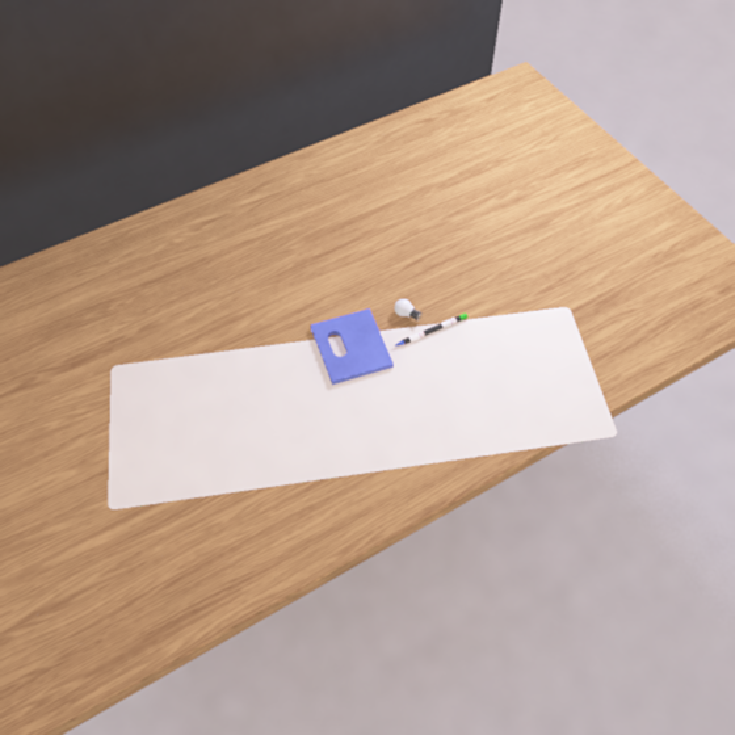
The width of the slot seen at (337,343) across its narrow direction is 1.9 cm.
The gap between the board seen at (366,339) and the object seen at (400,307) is 3.3 cm.
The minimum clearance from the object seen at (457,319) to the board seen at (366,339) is 0.9 cm.
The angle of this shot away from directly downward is 33°.
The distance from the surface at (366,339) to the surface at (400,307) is 6.9 cm.
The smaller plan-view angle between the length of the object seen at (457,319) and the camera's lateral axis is 27°.
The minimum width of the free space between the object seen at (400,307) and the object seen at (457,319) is 1.7 cm.
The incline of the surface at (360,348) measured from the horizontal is 0°.
